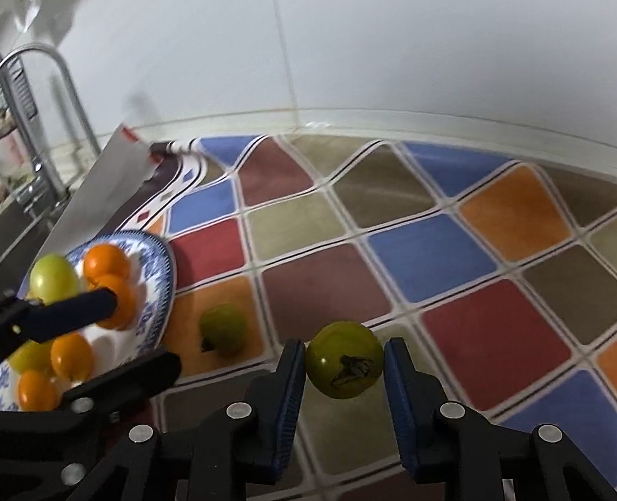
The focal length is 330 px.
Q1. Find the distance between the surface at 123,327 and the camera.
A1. About 0.208m.

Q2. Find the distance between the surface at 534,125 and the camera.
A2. About 0.203m.

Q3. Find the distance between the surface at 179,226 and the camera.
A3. About 0.298m.

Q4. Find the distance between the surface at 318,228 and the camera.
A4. About 0.254m.

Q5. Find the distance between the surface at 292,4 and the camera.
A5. About 0.223m.

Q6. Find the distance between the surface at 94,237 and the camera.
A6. About 0.334m.

